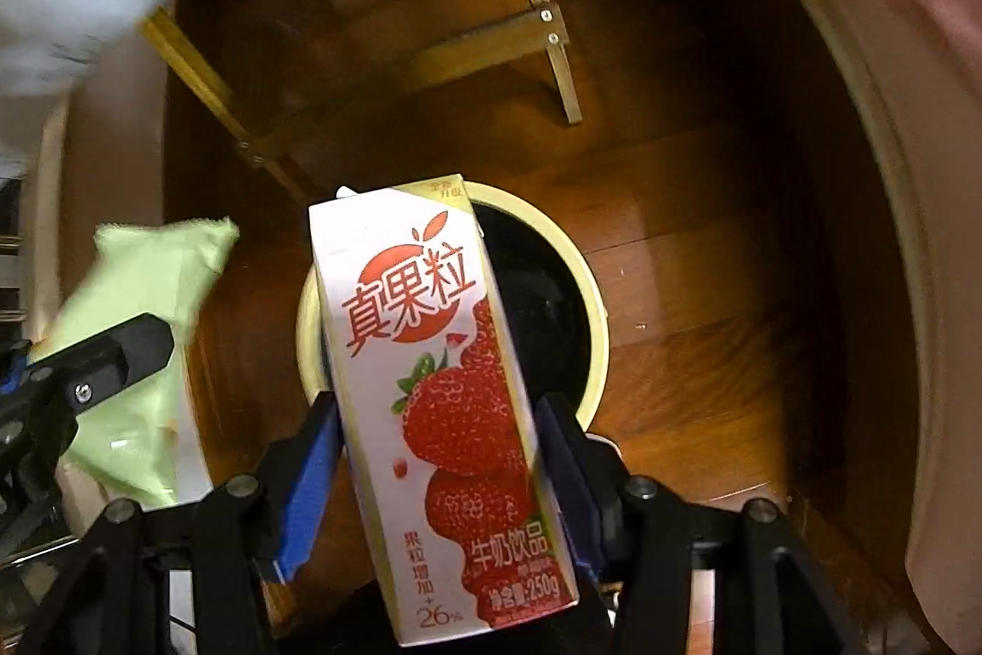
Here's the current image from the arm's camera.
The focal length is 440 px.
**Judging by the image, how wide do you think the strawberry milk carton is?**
0.048 m

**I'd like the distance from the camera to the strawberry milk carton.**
0.094 m

